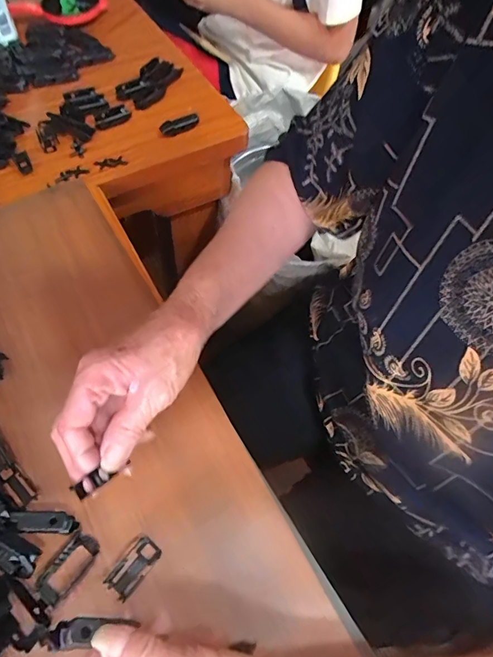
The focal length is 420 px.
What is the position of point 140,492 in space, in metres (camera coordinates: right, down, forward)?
(-0.082, 0.127, 0.313)

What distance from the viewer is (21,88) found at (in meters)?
0.574

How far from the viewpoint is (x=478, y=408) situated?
26.4 centimetres

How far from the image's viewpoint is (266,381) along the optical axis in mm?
517

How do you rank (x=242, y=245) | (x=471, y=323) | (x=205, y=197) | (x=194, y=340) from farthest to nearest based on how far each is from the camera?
(x=205, y=197), (x=242, y=245), (x=194, y=340), (x=471, y=323)

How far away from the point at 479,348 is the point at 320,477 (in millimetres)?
318

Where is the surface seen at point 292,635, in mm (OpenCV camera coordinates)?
(30, 205, 279)

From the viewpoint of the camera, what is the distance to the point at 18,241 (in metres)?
0.447

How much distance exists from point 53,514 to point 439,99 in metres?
0.356

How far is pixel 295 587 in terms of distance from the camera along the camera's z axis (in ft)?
0.972

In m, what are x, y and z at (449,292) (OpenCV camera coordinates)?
(0.117, -0.020, 0.257)

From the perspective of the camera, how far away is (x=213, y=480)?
0.328 meters

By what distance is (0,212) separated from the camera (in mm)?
457

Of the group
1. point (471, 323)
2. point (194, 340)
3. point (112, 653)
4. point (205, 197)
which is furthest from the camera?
point (205, 197)

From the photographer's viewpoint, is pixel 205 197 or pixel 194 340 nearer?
pixel 194 340

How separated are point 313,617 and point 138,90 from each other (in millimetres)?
641

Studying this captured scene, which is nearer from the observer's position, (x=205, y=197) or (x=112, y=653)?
(x=112, y=653)

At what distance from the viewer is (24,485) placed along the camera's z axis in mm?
309

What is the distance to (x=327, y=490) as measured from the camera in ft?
1.661

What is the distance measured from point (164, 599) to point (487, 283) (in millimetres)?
283

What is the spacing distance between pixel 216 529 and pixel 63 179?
16.63 inches

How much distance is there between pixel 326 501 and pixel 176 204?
1.483ft

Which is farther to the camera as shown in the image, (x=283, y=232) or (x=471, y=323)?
(x=283, y=232)
